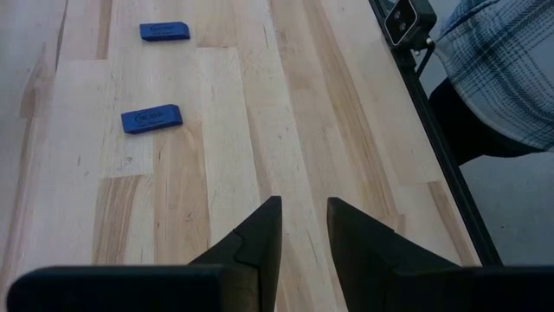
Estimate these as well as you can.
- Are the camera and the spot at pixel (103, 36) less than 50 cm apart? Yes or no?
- yes
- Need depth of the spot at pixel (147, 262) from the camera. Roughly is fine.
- 21 cm
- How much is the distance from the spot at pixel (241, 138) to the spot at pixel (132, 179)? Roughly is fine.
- 10 cm
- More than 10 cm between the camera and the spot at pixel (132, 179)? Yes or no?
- yes
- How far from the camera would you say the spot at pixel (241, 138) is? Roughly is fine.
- 26 cm
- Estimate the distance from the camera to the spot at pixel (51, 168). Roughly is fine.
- 22 cm
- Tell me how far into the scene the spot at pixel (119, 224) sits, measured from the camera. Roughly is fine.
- 21 cm
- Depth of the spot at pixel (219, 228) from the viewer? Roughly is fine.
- 22 cm
